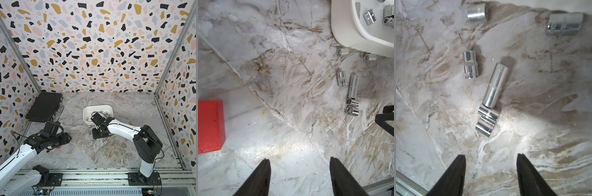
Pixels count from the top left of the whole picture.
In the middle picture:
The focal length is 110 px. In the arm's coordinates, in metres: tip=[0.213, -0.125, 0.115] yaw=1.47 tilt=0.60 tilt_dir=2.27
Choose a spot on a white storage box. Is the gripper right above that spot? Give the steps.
White storage box: pixel (345, 25)
Going straight down, the gripper lands at: (275, 130)
Offset right in the image ≈ 0.107 m
Offset up in the image ≈ 0.162 m
Image right, in the arm's axes = (cos(yaw), sin(yaw)) = (cos(1.47), sin(1.47)) = (0.101, 0.995)
Image up, in the arm's axes = (-sin(yaw), cos(yaw)) = (-0.995, 0.101)
Move = offset right · image right + offset up · image up = 0.107 · (0.101, 0.995) + 0.162 · (-0.995, 0.101) = (-0.150, 0.123) m
Target = tip + move = (0.213, -0.125) + (-0.150, 0.123) = (0.063, -0.002) m
Distance to move = √((-0.150)² + 0.123²) = 0.194 m
Lined up (within 0.02 m)? 0.194 ≥ 0.02, so no
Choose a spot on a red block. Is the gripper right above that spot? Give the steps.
Red block: pixel (205, 127)
Going straight down, the gripper lands at: (275, 130)
Offset right in the image ≈ -0.087 m
Offset up in the image ≈ 0.021 m
Image right, in the arm's axes = (cos(yaw), sin(yaw)) = (cos(1.47), sin(1.47)) = (0.101, 0.995)
Image up, in the arm's axes = (-sin(yaw), cos(yaw)) = (-0.995, 0.101)
Move = offset right · image right + offset up · image up = -0.087 · (0.101, 0.995) + 0.021 · (-0.995, 0.101) = (-0.030, -0.084) m
Target = tip + move = (0.213, -0.125) + (-0.030, -0.084) = (0.183, -0.209) m
Distance to move = √((-0.030)² + (-0.084)²) = 0.089 m
Lined up (within 0.02 m)? 0.089 ≥ 0.02, so no
